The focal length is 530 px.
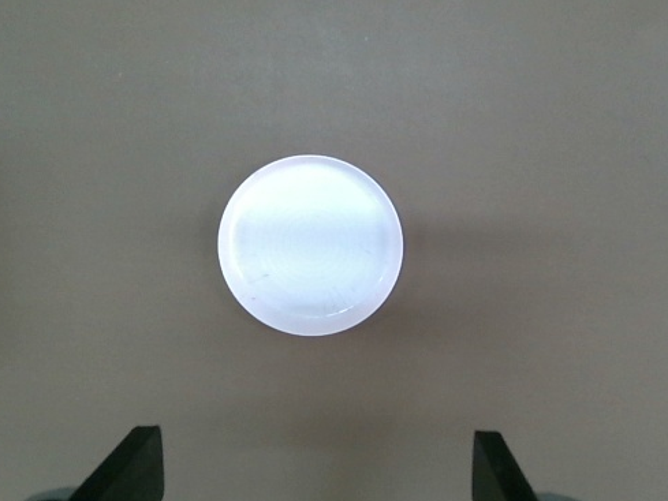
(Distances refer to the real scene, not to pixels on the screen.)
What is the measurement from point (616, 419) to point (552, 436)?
74 mm

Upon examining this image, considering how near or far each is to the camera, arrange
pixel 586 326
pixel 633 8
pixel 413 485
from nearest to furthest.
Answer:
pixel 633 8 → pixel 586 326 → pixel 413 485

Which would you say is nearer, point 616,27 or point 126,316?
point 616,27

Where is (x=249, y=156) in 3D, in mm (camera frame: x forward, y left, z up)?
(530, 84, 94)

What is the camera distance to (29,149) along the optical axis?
535 mm

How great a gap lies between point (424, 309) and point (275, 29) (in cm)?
31.6

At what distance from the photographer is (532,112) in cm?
51.2

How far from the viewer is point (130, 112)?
0.524m

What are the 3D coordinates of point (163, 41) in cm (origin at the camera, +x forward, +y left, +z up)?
(50.9, 16.2, 19.9)

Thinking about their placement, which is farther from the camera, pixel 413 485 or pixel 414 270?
pixel 413 485

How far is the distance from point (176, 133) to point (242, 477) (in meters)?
0.386

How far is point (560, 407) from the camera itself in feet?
1.887

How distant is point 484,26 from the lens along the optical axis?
497 mm

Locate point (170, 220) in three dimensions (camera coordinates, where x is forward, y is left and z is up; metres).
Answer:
(0.546, 0.166, 0.031)

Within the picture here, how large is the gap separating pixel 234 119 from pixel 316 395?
0.997 feet

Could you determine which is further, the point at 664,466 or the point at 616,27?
the point at 664,466

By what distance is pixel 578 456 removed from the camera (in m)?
0.586

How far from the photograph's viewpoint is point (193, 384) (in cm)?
58.3

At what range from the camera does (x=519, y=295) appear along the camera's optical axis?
0.551m

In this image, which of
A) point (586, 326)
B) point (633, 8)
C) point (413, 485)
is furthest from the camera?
point (413, 485)

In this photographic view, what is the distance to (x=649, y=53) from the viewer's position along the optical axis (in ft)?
1.628

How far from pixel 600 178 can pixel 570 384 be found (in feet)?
0.742

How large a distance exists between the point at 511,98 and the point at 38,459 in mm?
645
